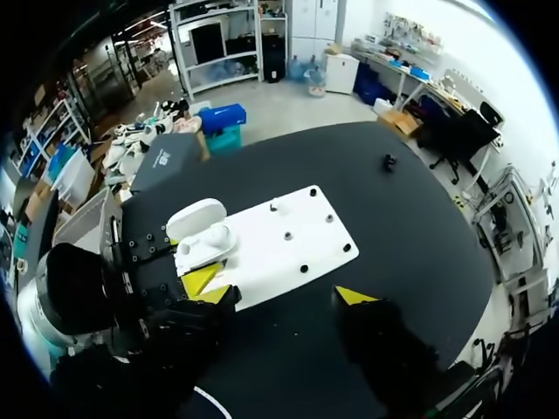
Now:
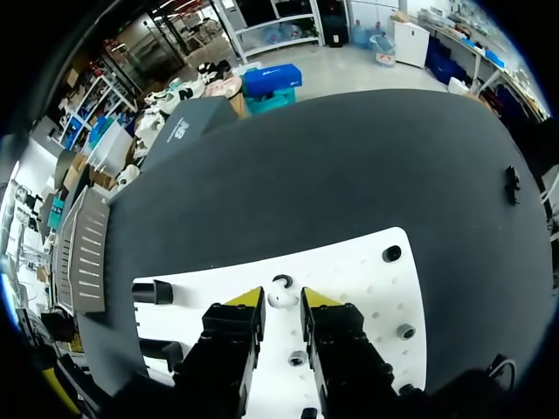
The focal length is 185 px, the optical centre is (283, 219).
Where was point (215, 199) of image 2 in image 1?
[229, 187]
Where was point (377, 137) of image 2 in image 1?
[302, 154]
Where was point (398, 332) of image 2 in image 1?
[326, 220]
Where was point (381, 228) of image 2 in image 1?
[304, 186]
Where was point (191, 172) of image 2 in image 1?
[208, 177]
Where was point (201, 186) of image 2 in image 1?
[218, 182]
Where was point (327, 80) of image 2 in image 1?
[265, 115]
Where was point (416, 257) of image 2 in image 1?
[325, 195]
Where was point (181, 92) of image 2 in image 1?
[157, 126]
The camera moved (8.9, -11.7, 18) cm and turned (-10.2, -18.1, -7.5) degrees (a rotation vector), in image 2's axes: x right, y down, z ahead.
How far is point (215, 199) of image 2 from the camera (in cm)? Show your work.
Same point in image 1: (229, 187)
Lens distortion: small
Corrected for the turn = (229, 187) rotated by (10.2, 18.1, 7.5) degrees = (295, 150)
Shift in x = 295 - 215 = 80 px
Pixels from centre = 295 - 283 = 12 px
Depth = (focal length · move right - pixels from centre · move ahead) / shift = (185 · 8.9 - 12 · 18) / 80 = (1646.5 - 216) / 80 = 1430.5 / 80 = 17.9 cm
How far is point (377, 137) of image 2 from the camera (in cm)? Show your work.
Same point in image 1: (302, 154)
Lens distortion: too large to triangulate
Depth by eye ≈ 16.1 cm
